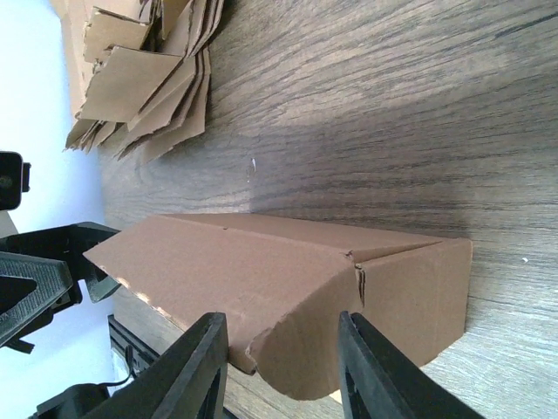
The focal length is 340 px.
Prompt: Need to align with the cardboard box at (282,275): what's my horizontal and vertical correction?
Response: 0 millimeters left; 3 millimeters up

Prompt: Project the fingertip-to-cardboard box at (282,275) vector onto the approach axis: how long is it?
Response: 23 millimeters

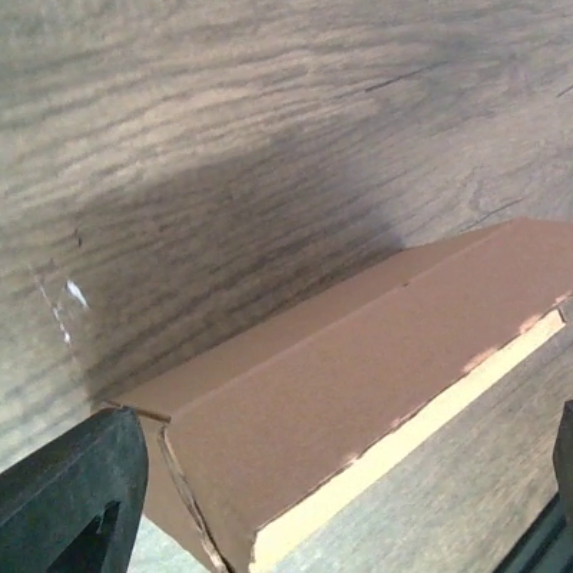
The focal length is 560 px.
Prompt: Project the fingertip-to-cardboard box at (277,426) vector onto the approach axis: how long is it?
A) 25 millimeters
B) 40 millimeters
C) 65 millimeters
D) 105 millimeters
Response: B

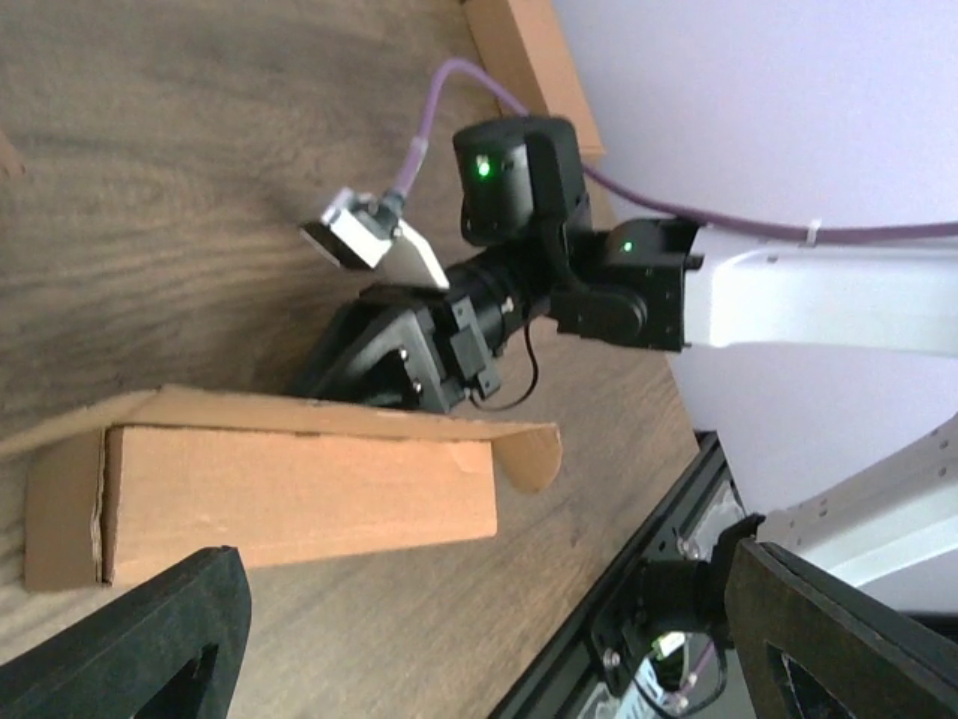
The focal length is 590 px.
Prompt: Project the fingertip-to-cardboard box at (144,478) vector onto the approach axis: how long is it?
A) 129 millimeters
B) 50 millimeters
C) 80 millimeters
Response: C

